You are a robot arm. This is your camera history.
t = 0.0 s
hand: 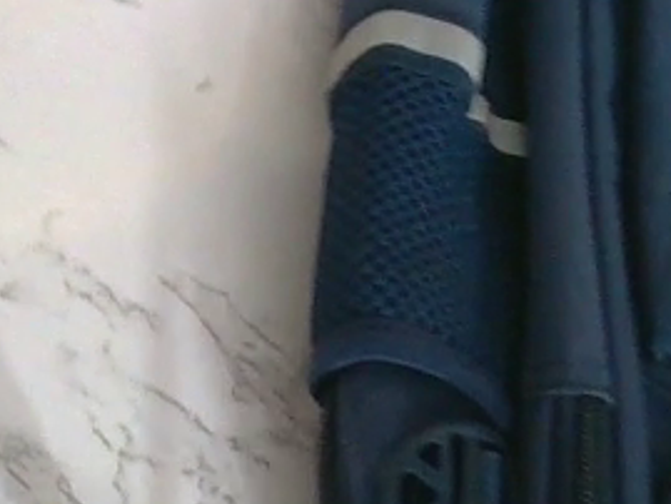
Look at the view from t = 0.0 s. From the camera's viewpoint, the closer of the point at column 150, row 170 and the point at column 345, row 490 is the point at column 345, row 490.
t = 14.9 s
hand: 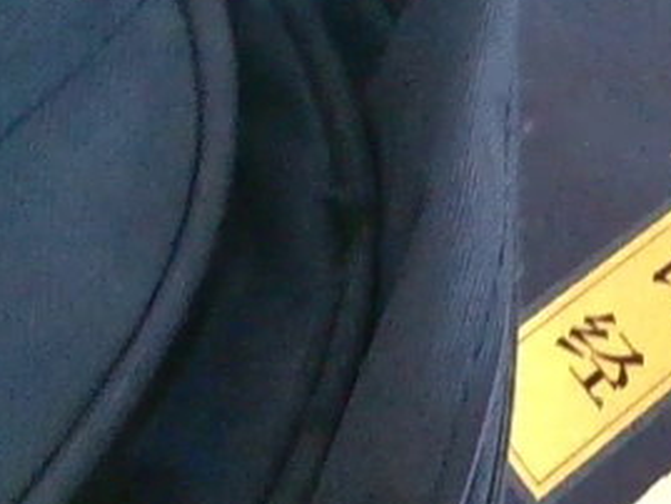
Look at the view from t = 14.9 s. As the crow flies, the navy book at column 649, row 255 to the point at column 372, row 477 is 135 millimetres.
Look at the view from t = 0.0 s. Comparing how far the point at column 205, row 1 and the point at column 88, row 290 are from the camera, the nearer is the point at column 88, row 290.
